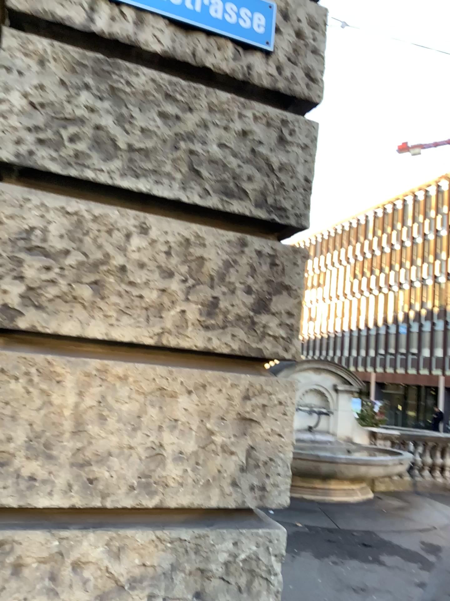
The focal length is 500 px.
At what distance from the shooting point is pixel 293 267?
6.13ft

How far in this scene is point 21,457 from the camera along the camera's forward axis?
1.47 m

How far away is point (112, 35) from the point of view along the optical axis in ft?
5.72

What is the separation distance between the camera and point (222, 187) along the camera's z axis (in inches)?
71.3

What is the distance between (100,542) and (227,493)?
0.43 metres

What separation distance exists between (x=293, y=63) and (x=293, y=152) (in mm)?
356

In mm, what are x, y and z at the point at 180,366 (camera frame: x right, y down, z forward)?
(-148, 244, 1689)

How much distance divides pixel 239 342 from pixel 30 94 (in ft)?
3.50

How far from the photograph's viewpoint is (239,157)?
185 cm

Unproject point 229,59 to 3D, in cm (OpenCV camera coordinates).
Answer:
(2, -88, 187)

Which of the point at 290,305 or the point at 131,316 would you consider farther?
the point at 290,305

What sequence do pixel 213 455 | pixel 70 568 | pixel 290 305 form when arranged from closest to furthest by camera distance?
pixel 70 568 < pixel 213 455 < pixel 290 305

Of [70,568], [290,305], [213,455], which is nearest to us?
[70,568]

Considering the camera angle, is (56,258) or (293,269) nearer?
(56,258)

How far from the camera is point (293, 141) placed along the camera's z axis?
1961 mm

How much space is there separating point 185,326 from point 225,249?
318 millimetres

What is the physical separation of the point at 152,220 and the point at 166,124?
0.36m

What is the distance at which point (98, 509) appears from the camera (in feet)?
5.11

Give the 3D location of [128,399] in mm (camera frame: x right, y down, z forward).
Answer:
(-305, 337, 1603)

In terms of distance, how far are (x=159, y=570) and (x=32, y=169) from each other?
1.34 meters

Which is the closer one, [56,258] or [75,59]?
[56,258]

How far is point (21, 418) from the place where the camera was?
1489mm

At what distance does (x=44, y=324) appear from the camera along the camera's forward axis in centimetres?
154
